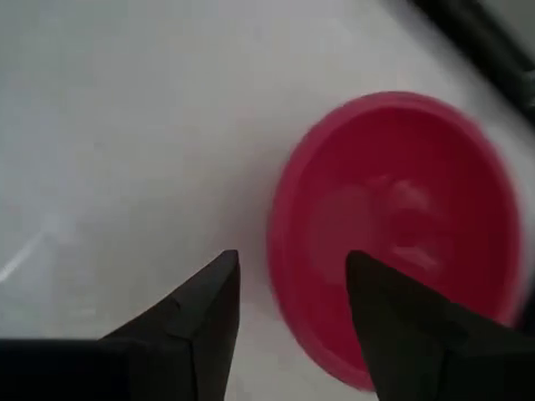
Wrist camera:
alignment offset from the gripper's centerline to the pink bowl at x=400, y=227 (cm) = 6.3 right, then 2.1 down
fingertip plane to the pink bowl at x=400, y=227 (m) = 0.073
